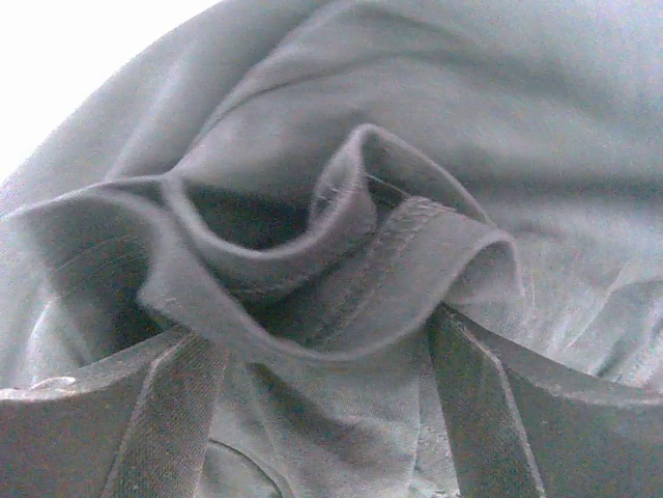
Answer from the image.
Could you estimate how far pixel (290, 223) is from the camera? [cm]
Roughly 11.9cm.

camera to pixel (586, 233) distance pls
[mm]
Roughly 144mm.

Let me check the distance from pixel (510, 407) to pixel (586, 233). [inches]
Roughly 3.6in.

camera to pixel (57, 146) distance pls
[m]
Roughly 0.122m.

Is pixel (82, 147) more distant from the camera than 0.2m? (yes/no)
No.

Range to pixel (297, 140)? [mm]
Roughly 109mm.

